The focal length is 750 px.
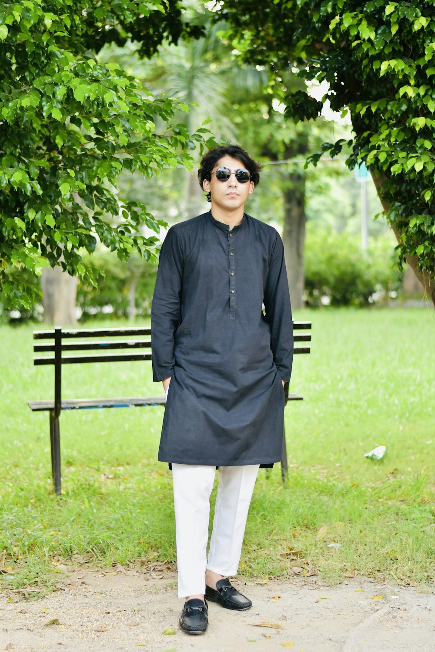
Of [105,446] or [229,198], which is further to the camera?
[105,446]

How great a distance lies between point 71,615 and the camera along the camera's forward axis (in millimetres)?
3697

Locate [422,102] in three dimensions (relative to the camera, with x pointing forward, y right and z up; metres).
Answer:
(4.41, 1.20, 1.31)

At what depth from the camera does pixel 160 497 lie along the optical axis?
5.46 m

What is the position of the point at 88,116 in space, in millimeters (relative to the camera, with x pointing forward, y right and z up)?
(4180, -713, 1164)

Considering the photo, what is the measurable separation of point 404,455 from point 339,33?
12.2 feet

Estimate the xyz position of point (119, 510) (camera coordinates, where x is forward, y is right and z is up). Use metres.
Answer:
(4.95, -0.64, -1.22)

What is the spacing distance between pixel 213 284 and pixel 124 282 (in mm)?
15846

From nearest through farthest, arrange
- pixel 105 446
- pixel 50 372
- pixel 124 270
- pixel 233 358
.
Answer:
pixel 233 358, pixel 105 446, pixel 50 372, pixel 124 270

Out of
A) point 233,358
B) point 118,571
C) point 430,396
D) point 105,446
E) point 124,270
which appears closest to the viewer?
point 233,358

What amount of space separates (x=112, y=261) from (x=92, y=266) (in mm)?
13868

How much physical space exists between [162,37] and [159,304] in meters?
4.07

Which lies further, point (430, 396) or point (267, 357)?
point (430, 396)

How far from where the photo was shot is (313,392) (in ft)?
30.7

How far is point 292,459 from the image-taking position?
678cm

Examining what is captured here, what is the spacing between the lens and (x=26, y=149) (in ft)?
14.3

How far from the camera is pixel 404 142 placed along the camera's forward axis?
15.1ft

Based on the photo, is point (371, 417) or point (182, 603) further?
point (371, 417)

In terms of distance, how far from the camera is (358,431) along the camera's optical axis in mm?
7602

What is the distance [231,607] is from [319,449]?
3.48 metres

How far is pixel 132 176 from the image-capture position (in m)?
19.4

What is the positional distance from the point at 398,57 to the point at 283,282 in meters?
1.66

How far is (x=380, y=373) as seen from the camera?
1016 cm
